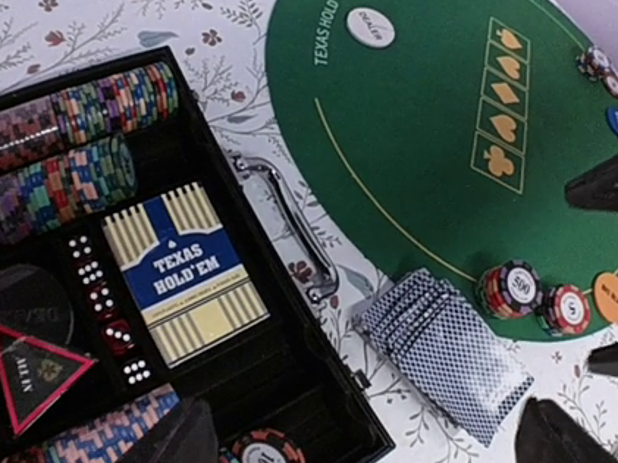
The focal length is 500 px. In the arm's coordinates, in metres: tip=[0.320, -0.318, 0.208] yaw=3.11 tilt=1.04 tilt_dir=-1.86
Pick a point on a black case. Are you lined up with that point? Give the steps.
Black case: pixel (276, 375)
Going straight down, the gripper lands at: (231, 434)
Gap right in the picture: about 0.028 m
Gap up in the picture: about 0.038 m
Picture right, in the arm's axes = (cos(yaw), sin(yaw)) = (cos(3.11), sin(3.11)) = (-1.000, 0.032)
Picture up, in the arm's axes = (-sin(yaw), cos(yaw)) = (-0.032, -1.000)
Move = gap right * picture right + gap up * picture up = 0.028 * (-1.000, 0.032) + 0.038 * (-0.032, -1.000) = (-0.029, -0.037) m
Target = tip + move = (0.320, -0.318) + (-0.029, -0.037) = (0.291, -0.355) m
Distance to move = sqrt((-0.029)^2 + (-0.037)^2) = 0.047 m
Lined up (within 0.02 m)? 0.047 >= 0.02, so no
